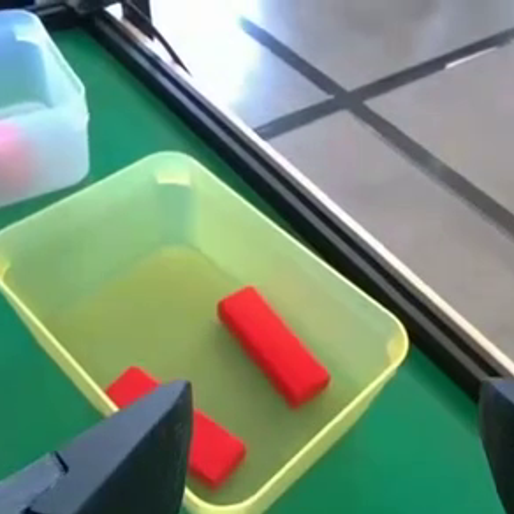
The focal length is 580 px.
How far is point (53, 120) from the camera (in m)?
0.351
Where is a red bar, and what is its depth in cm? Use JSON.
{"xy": [273, 345], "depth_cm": 31.4}
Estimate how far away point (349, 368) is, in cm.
31.1
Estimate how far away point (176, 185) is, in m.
0.338
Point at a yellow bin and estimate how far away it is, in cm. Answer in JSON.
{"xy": [117, 266], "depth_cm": 34.8}
